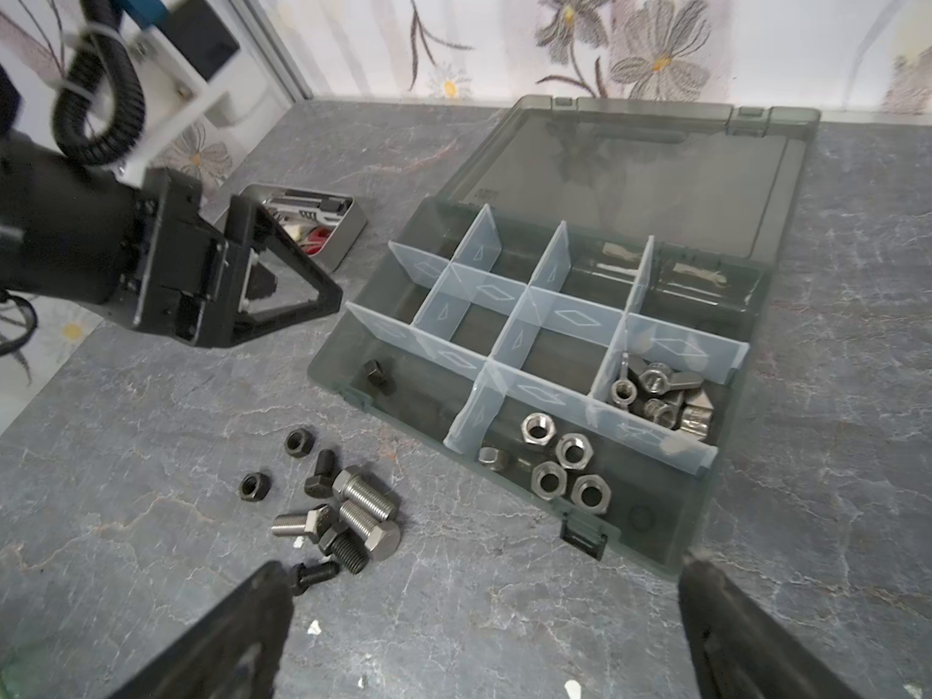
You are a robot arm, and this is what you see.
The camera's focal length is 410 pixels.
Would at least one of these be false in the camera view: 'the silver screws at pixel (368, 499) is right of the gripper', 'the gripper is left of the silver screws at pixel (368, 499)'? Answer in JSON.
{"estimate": "yes"}
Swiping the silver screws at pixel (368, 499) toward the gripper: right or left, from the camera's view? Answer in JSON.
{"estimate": "right"}
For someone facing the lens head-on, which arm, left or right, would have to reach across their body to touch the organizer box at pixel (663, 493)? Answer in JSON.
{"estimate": "right"}
